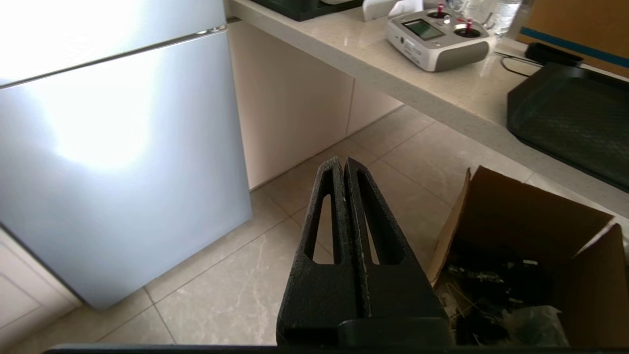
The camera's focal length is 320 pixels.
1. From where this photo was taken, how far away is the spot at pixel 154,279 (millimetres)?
Maybe 1191 mm.
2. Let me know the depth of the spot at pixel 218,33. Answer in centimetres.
It's about 82.7 cm away.
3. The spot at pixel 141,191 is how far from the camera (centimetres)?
Somewhere near 91.7 cm.
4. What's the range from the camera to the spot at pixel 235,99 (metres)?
It's about 0.981 m away.
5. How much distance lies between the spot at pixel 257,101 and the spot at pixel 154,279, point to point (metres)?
They're about 0.769 m apart.
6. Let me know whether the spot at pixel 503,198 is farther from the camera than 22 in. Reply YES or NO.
YES
